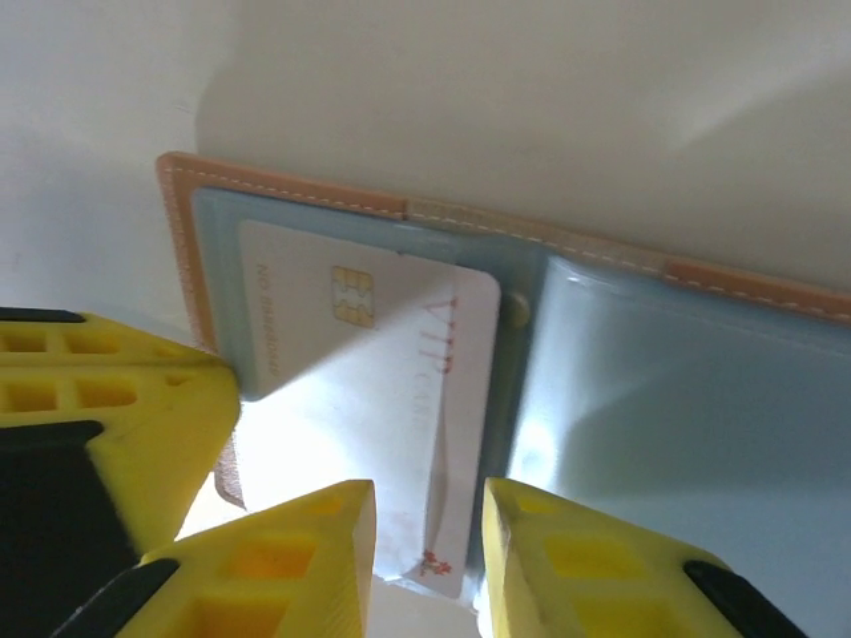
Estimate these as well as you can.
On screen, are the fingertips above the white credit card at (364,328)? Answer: nope
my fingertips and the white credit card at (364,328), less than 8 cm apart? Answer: yep
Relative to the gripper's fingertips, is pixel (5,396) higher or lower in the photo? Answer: higher
